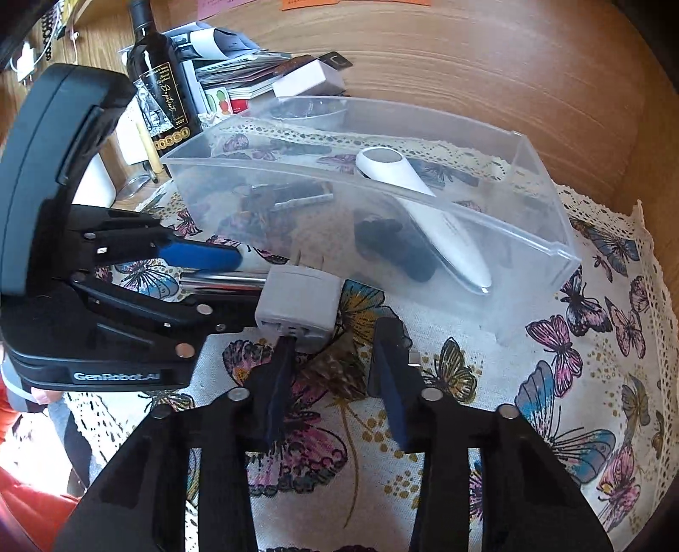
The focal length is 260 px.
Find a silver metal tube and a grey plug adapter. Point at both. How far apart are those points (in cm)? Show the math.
Silver metal tube: at (221, 280), depth ≈ 14.8 cm
Grey plug adapter: at (299, 306), depth ≈ 11.2 cm
Gap across the image ≈ 5.4 cm
Depth gap = 14.8 − 11.2 = 3.6 cm
Total distance = √(gap across the image² + depth gap²) = √(5.4² + 3.6²) = 6.5 cm
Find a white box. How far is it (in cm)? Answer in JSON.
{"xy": [306, 81], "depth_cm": 24.4}
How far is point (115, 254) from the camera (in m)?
0.108
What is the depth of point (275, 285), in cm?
11.8
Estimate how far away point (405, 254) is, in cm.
12.1
